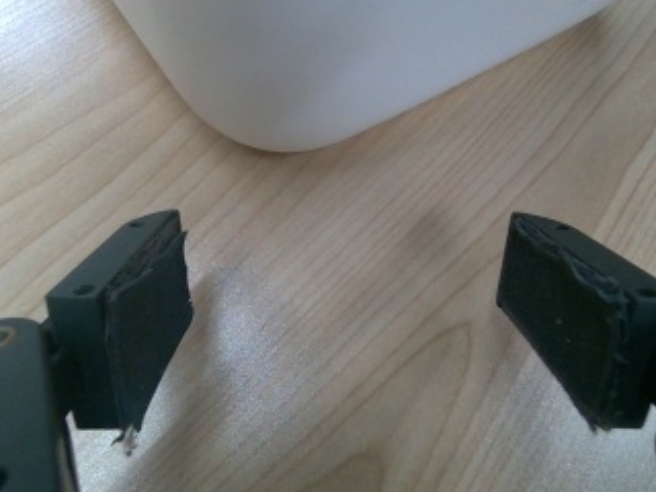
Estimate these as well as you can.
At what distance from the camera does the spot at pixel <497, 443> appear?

4.2 inches

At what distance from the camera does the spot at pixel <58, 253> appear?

4.5 inches

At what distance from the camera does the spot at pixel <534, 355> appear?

4.6 inches

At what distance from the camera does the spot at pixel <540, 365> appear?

4.5 inches

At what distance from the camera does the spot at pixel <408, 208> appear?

5.1 inches

